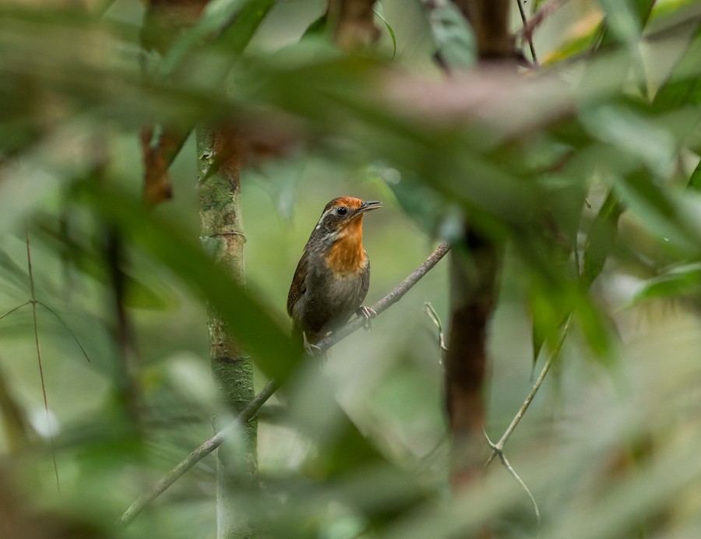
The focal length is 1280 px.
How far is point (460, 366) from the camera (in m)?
0.766
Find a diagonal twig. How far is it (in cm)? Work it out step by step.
Pixel: (273, 388)
Edge pixels: (118, 521), (448, 245)
Size in pixels = √((448 − 118)² + (521 − 245)²) = 430 px
Real size ≈ 26.0 cm
Depth = focal length × real size ÷ size in pixels = 1280 × 26.0 ÷ 430 = 77.4 cm
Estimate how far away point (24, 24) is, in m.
0.578
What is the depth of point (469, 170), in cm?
59.1
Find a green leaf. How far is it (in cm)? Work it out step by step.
Pixel: (198, 276)
Edge pixels: (81, 182), (296, 364)
Size in pixels = √((296 − 81)² + (364 − 182)²) = 282 px
Real size ≈ 12.7 cm
Depth = focal length × real size ÷ size in pixels = 1280 × 12.7 ÷ 282 = 57.6 cm
